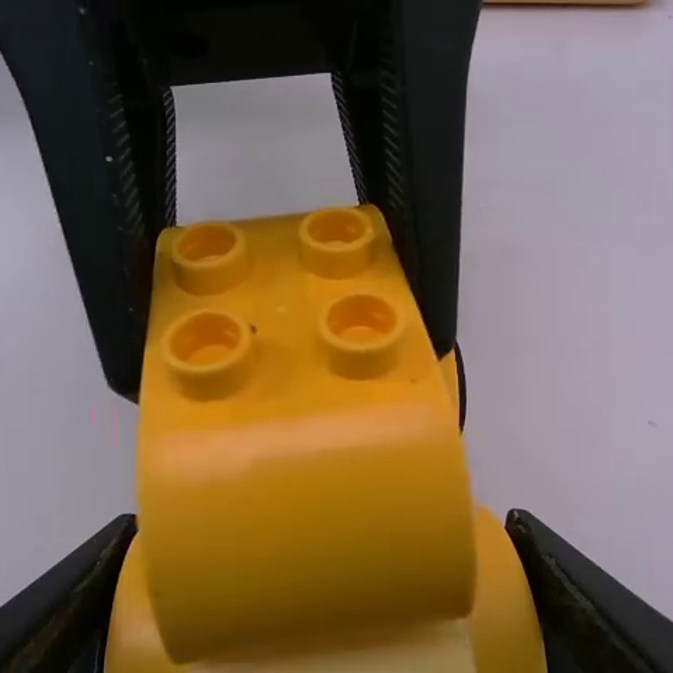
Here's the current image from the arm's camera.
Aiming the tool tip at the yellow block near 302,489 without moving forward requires 0.1 inches left and 1.3 inches up.
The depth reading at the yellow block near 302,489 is 2.3 inches.
